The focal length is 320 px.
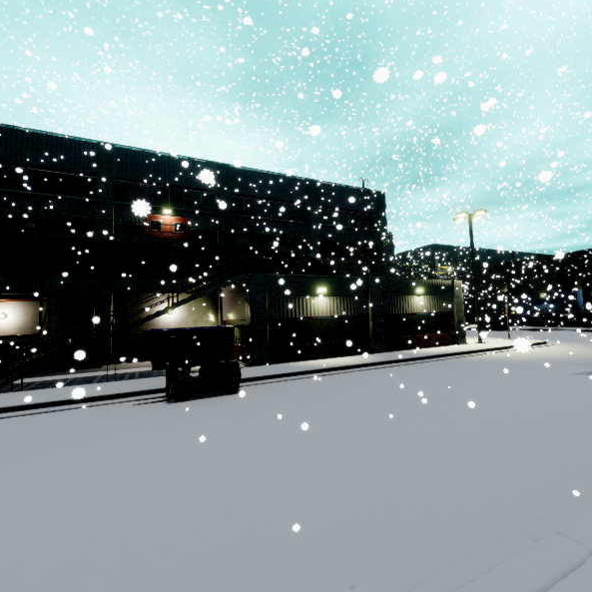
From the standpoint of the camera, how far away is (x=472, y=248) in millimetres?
24289

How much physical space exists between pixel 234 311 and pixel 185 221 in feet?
27.4

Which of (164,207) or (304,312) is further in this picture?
(164,207)

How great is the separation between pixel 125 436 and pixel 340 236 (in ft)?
82.7

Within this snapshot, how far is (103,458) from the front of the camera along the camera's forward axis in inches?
263

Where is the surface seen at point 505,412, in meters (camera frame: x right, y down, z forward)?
(5.55, 3.07, 8.36)

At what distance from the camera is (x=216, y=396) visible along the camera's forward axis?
11.6 m

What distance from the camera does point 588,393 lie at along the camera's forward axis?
980 centimetres

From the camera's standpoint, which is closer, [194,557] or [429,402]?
[194,557]

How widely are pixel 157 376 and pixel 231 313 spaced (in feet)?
22.7

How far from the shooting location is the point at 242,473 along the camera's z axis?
5723 mm

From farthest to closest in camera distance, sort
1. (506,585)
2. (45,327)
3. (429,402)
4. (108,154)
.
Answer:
(108,154) → (45,327) → (429,402) → (506,585)

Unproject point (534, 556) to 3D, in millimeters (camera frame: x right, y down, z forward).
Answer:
(2314, 2518, 3087)

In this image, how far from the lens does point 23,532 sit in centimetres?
441

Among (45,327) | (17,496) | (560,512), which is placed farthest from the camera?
(45,327)

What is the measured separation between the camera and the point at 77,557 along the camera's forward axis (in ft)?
12.7

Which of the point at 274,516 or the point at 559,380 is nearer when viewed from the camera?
the point at 274,516

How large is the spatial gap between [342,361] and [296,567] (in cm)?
1381

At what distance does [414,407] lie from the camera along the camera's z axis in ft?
30.1

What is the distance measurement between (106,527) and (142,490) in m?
0.92

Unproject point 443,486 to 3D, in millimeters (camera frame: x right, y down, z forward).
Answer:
(2300, 2953, 4965)

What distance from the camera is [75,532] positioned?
4.35m

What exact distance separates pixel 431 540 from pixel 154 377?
1344 centimetres
